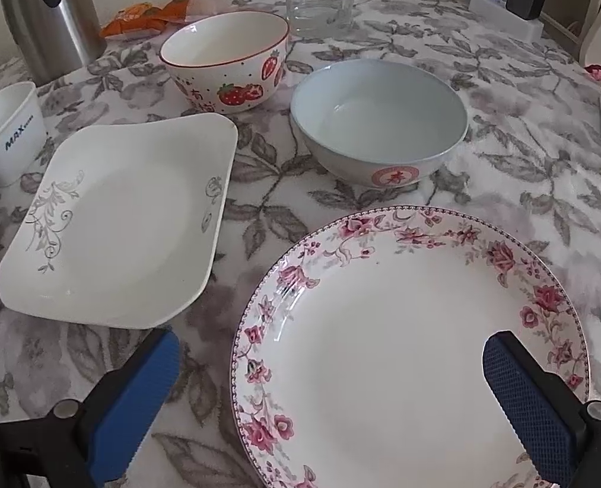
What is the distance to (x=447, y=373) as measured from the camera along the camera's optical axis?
16.8 cm

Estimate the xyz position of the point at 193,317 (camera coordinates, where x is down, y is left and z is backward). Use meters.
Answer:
(0.042, 0.061, -0.199)

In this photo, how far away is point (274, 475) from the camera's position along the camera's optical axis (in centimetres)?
13.2

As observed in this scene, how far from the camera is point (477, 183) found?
0.239m

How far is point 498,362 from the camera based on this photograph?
0.295ft

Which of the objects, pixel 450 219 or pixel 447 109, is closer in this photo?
pixel 450 219

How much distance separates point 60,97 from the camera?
0.348 m

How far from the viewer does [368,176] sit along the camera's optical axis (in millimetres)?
198

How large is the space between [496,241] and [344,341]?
0.102 metres

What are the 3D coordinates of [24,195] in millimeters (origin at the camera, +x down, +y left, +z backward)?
(-40, 260, -268)

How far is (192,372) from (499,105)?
333mm

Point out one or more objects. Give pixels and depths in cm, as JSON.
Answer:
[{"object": "pale blue bowl", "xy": [379, 121], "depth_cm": 24.7}, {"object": "power strip", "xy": [505, 16], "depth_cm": 38.1}, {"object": "pink-flowered round plate", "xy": [412, 370], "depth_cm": 17.2}]

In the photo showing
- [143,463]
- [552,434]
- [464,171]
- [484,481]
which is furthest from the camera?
[464,171]

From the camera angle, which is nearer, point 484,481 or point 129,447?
point 129,447

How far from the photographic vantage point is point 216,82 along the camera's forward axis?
0.254 m

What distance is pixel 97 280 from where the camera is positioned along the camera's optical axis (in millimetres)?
212

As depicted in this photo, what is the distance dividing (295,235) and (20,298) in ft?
0.618

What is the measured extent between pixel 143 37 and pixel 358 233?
0.435m
